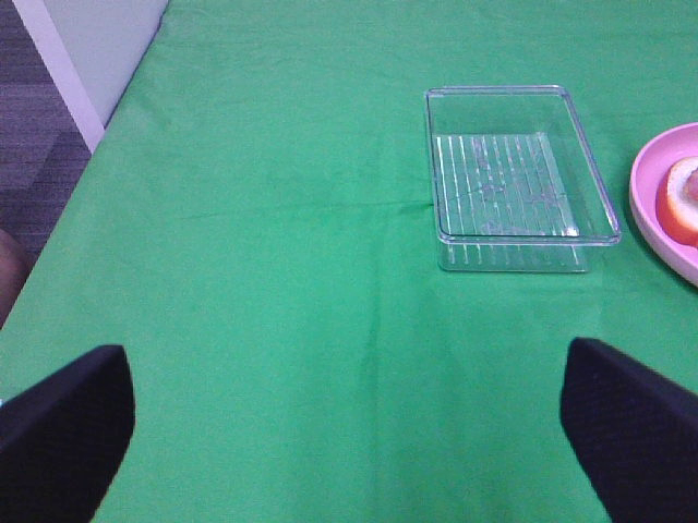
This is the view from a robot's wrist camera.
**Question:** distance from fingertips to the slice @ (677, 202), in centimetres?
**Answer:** About 43.4 centimetres straight-line.

